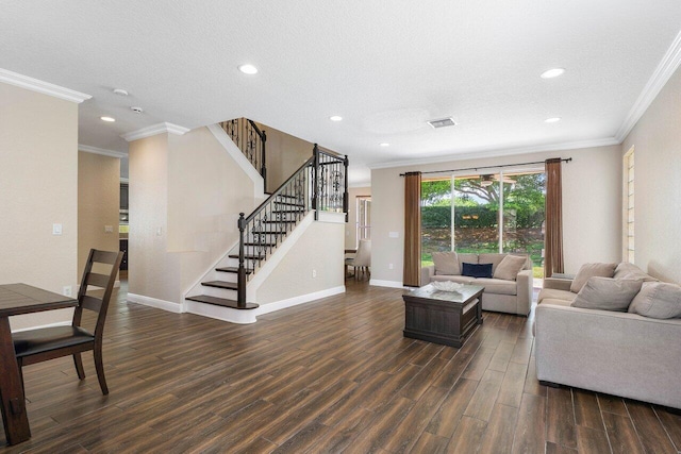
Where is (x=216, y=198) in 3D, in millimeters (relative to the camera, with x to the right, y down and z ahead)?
(-2174, -504, 5883)

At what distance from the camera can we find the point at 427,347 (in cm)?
362

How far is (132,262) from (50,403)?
3.64 metres

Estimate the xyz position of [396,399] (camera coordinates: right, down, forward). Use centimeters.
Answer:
(41, 127, 248)

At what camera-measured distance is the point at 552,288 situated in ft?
15.7

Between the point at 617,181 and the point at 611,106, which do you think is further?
the point at 617,181

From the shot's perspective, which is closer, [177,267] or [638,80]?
[638,80]

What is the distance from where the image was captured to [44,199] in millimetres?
3740

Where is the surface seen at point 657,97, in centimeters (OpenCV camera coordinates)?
(328, -135, 348)

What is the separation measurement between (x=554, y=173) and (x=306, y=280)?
4688 mm

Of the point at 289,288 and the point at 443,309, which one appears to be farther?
the point at 289,288

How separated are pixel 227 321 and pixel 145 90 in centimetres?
299

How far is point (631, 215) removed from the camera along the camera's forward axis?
4945mm

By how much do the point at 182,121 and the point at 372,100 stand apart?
282 centimetres

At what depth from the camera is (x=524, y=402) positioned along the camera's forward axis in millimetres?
2459

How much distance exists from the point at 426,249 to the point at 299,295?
3153 millimetres

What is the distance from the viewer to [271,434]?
203 centimetres

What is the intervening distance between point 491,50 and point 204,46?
7.90 feet

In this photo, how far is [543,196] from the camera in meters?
6.17

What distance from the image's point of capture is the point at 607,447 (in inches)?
76.4

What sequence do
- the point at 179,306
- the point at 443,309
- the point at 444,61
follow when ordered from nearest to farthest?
the point at 444,61, the point at 443,309, the point at 179,306

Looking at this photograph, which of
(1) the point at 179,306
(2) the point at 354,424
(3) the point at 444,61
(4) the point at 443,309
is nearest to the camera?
(2) the point at 354,424

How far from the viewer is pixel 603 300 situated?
2.69 m
